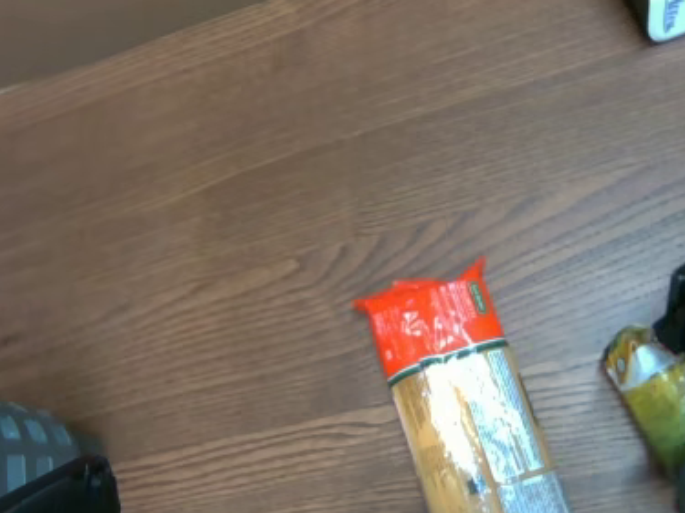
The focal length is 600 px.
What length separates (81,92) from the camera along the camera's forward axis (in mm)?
605

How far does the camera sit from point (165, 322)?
489mm

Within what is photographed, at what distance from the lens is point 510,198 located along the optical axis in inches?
16.58

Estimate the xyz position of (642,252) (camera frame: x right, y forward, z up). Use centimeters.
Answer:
(20.1, 37.6, 0.3)

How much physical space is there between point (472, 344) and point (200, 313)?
226 millimetres

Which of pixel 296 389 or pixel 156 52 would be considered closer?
pixel 296 389

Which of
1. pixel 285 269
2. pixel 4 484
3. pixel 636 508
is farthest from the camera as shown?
pixel 285 269

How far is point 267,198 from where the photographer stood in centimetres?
49.3

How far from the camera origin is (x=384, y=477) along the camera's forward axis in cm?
39.0

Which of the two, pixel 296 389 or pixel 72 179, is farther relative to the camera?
pixel 72 179

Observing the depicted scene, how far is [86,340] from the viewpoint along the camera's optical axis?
51.0 centimetres

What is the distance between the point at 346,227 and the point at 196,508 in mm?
230

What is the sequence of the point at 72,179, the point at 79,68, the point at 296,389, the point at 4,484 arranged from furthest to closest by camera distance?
1. the point at 79,68
2. the point at 72,179
3. the point at 296,389
4. the point at 4,484

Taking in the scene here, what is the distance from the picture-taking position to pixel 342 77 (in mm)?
506

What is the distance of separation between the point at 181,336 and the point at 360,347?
0.15m

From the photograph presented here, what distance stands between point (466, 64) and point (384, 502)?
33.4 centimetres

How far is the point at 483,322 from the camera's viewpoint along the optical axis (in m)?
0.36

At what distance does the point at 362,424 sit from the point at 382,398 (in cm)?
2.2

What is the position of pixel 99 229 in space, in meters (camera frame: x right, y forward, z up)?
(-0.207, 0.542, 0.023)

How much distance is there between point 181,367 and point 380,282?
0.17 m

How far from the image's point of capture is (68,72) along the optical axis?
62.0 cm

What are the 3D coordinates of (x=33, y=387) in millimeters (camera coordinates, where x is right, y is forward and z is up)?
(-249, 513, -108)
